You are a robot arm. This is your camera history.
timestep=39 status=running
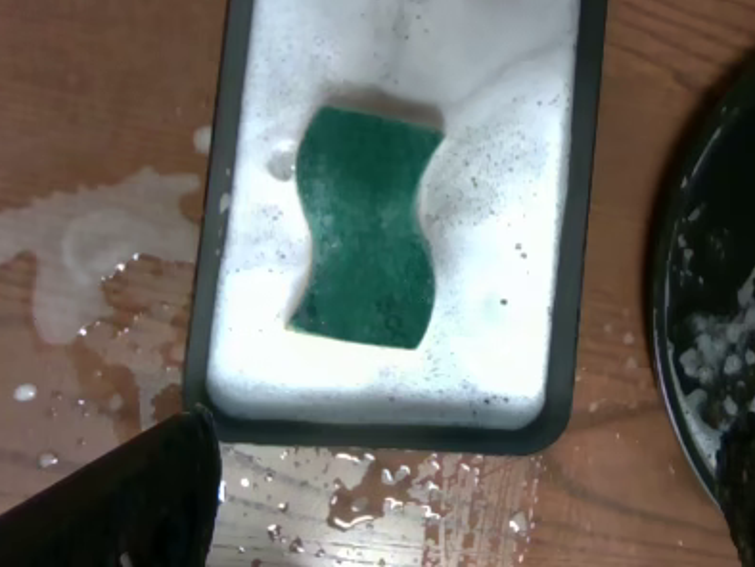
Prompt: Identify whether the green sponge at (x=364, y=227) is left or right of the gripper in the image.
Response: left

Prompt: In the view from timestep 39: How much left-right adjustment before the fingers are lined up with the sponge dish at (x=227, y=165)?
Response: left by 12.2 centimeters

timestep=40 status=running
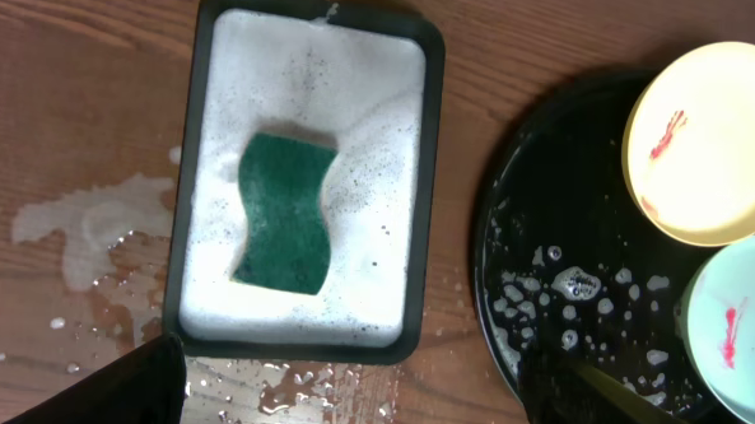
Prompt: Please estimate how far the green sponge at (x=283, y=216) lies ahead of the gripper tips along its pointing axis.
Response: 20.3 centimeters

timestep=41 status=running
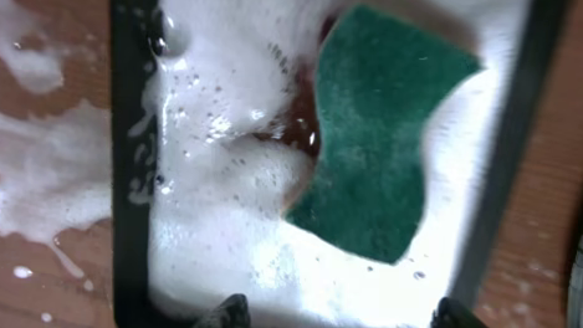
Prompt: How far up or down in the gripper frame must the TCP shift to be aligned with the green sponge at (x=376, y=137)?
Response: up by 0.3 centimeters

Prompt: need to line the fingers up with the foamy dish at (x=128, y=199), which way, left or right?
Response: left

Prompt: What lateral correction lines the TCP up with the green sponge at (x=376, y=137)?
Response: right by 1.6 centimeters

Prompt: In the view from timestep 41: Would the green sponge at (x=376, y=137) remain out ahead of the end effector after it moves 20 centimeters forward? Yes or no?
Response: no

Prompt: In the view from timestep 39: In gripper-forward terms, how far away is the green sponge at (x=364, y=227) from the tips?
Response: 20.4 centimeters

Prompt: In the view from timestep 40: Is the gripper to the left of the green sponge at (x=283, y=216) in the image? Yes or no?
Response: no

